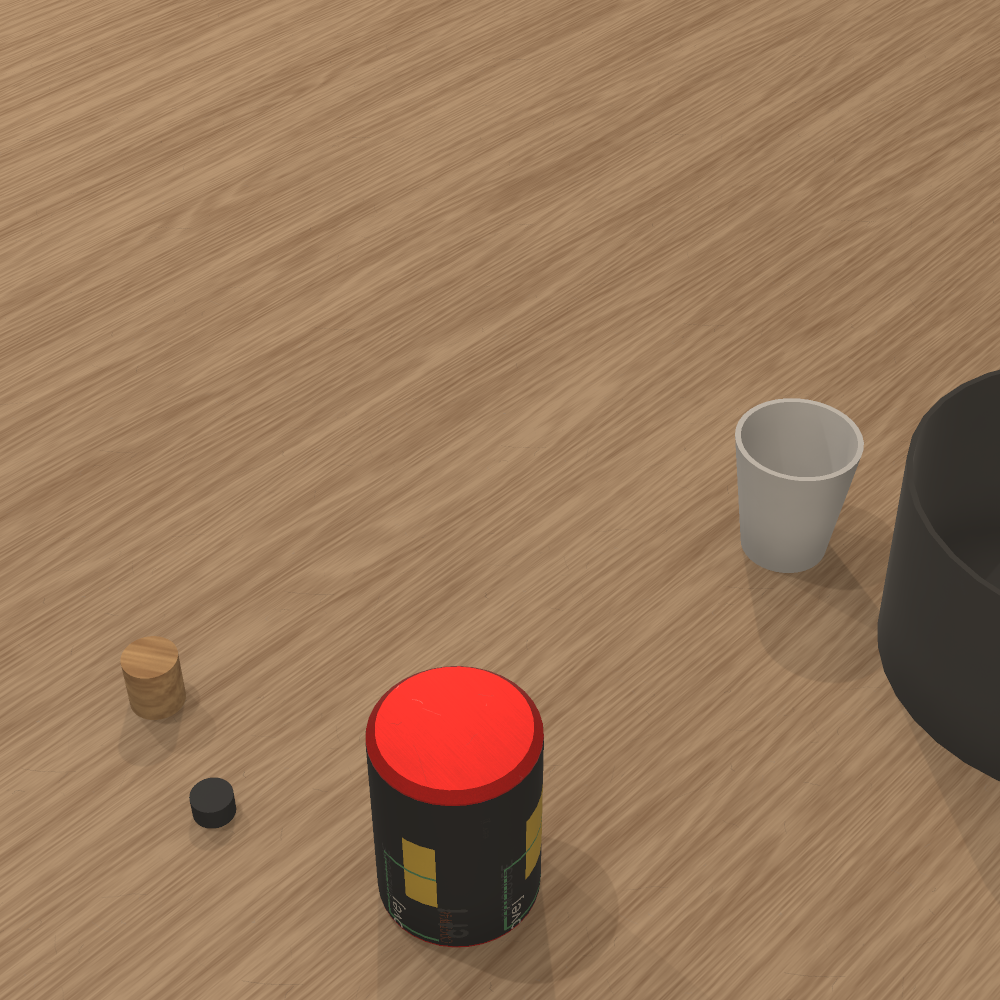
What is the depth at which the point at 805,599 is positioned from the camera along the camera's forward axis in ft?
2.97

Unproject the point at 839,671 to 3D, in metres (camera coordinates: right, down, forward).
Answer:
(0.174, 0.088, 0.869)

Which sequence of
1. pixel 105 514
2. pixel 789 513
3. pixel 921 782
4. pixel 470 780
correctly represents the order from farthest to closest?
pixel 105 514
pixel 789 513
pixel 921 782
pixel 470 780

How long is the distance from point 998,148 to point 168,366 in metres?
0.63

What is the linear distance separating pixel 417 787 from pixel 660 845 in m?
0.16

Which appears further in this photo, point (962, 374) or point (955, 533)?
point (962, 374)

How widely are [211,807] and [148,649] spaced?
3.68 inches

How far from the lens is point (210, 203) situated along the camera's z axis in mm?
1194

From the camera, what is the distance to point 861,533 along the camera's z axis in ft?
3.10

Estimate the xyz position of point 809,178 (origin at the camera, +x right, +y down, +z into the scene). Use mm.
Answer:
(222, -231, 1216)

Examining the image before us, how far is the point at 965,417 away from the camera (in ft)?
2.86

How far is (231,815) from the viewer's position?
2.620 ft

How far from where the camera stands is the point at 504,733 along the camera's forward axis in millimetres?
698

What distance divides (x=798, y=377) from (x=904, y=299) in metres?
0.11

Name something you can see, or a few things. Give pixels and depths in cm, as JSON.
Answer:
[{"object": "can", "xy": [456, 804], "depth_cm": 67.6}, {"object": "cylinder", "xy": [153, 677], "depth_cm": 82.5}]

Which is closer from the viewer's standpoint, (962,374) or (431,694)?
(431,694)

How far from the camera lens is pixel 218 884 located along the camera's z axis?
2.540 ft

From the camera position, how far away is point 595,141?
1254mm
